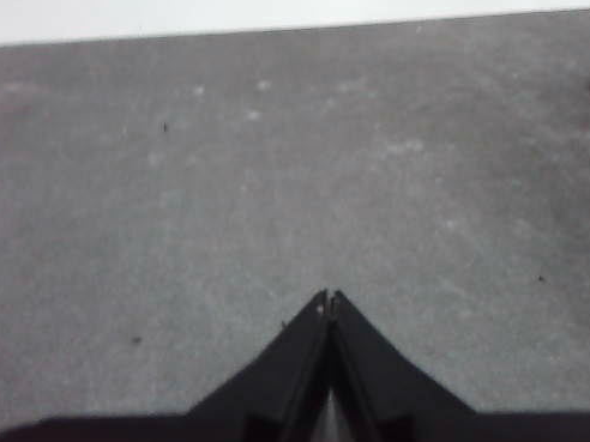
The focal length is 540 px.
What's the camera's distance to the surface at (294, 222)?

0.353 m

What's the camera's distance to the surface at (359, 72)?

0.565 m

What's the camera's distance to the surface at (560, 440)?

0.054 m

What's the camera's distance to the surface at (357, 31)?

0.680 m

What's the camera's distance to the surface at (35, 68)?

0.600 m

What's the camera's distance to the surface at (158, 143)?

0.450 m

